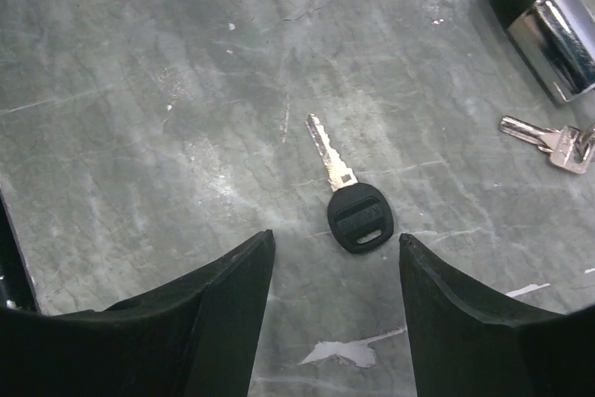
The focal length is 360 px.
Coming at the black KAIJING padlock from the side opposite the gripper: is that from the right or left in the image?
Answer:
right
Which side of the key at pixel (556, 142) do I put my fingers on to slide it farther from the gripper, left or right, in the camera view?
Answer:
left
